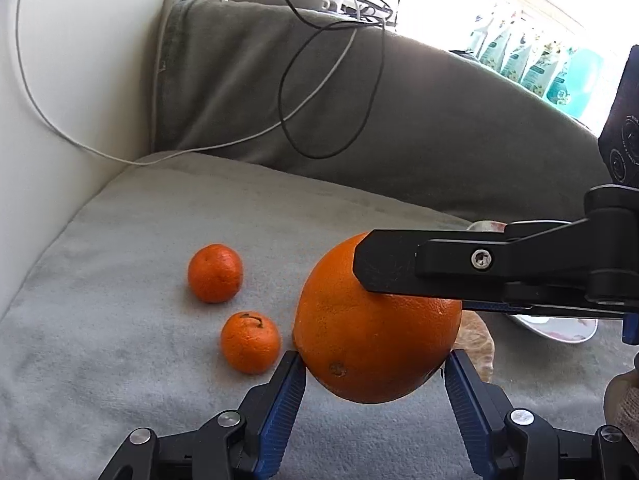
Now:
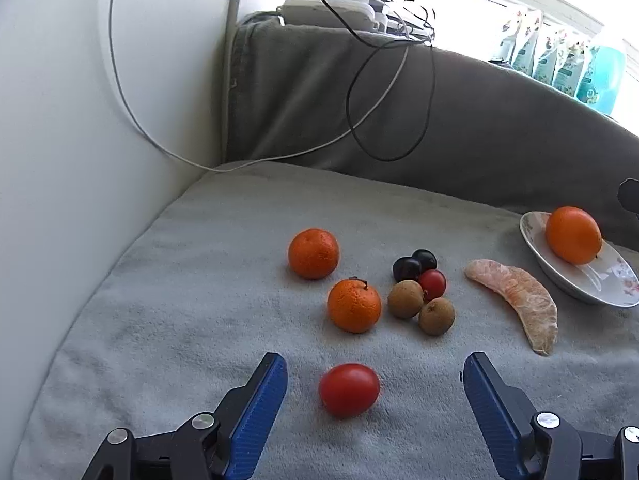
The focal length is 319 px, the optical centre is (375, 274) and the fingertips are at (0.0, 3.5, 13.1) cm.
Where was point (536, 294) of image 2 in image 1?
[471, 329]
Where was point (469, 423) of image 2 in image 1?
out of view
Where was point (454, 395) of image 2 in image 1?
[359, 453]
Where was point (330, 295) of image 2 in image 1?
[223, 330]
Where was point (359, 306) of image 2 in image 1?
[250, 349]
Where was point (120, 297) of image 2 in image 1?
[27, 318]
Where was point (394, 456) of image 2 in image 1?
out of view
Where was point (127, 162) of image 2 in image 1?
[31, 159]
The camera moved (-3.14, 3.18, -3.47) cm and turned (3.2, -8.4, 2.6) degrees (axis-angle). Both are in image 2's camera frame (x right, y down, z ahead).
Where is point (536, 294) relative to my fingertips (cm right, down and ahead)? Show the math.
In image 1: (471, 329)
Lens distortion: noticeable, but triangulation still works here
Without the rotation = (471, 329) rotated by (-3.2, 8.4, -2.6) degrees = (529, 346)
Disparity in y = 346 − 294 = 52 px
Pixels from centre = 346 − 274 = 72 px
Depth = (focal length × move down − pixels from centre × move ahead) ÷ disparity = (319 × 3.18 − 72 × (-3.47)) ÷ 52 = (1014.42 − (-249.84)) ÷ 52 = 1264.26 ÷ 52 = 24.3 cm
Right of the camera ≈ 13.5 cm
Down from the camera ≈ 1.7 cm
Offset = (right, down, depth) − fingertips = (13.5, 1.7, 24.3) − (0.0, 3.5, 13.1) = (13.5, -1.8, 11.2) cm
If I closed now, would that point be between the fingertips? no
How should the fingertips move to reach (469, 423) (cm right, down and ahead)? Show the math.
In image 1: out of view, so can't triangulate
Depth ≈ 17.0 cm
Right of the camera ≈ 5.6 cm
Down from the camera ≈ 8.9 cm
Offset = (right, down, depth) − fingertips = (5.6, 8.9, 17.0) − (0.0, 3.5, 13.1) = (5.6, 5.4, 3.9) cm
If I closed now, would that point be between the fingertips? no
